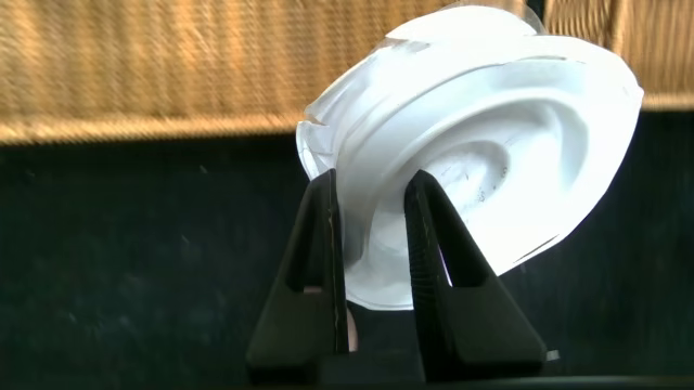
The distance between the camera and point (139, 341) comes out to 250mm.
In this image, the depth of point (104, 73) is roughly 213mm.
The real-world distance between point (260, 108) and point (348, 22) is approximately 89mm.
